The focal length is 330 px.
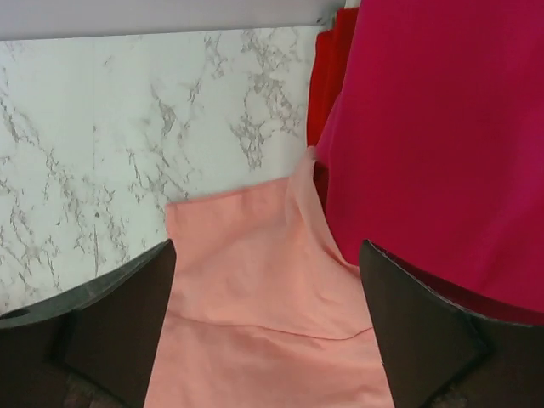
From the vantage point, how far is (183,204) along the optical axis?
0.307m

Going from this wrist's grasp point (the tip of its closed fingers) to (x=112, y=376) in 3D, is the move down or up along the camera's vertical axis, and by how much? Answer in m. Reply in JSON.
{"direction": "down", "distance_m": 0.027}

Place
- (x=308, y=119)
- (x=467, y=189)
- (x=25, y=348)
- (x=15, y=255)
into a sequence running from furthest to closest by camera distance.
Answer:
1. (x=15, y=255)
2. (x=308, y=119)
3. (x=467, y=189)
4. (x=25, y=348)

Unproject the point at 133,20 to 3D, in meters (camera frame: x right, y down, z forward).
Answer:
(-0.127, -0.171, 0.305)

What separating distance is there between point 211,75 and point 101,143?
0.402ft

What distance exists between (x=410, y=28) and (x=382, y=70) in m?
0.030

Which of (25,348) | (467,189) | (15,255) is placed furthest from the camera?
(15,255)

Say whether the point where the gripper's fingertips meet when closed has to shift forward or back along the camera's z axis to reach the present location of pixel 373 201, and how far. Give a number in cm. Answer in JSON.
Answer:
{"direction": "forward", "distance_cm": 4.5}

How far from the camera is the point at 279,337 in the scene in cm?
29.8

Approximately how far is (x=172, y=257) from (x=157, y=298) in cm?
2.3

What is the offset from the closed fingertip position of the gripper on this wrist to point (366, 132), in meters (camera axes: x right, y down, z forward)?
(0.058, -0.063, 0.044)

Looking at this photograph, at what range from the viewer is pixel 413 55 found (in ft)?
0.632

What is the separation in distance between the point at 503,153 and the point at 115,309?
21.3cm

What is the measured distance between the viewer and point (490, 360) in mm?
62

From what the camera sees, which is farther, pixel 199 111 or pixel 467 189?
pixel 199 111

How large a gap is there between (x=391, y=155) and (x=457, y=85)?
0.057 metres

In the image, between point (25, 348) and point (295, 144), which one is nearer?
point (25, 348)

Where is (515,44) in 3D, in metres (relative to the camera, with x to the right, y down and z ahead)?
(0.143, -0.093, 0.192)

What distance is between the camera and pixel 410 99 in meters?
0.192

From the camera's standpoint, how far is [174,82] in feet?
1.039

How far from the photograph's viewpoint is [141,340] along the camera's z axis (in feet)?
0.365

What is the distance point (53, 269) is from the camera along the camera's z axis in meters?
0.304

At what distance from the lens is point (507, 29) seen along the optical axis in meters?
0.192

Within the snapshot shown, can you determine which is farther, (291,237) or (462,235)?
(291,237)

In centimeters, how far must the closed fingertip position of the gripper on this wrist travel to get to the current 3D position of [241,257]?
15.8

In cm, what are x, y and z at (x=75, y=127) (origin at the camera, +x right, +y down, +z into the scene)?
(-18.6, -7.4, 31.4)

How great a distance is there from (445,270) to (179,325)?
0.224m
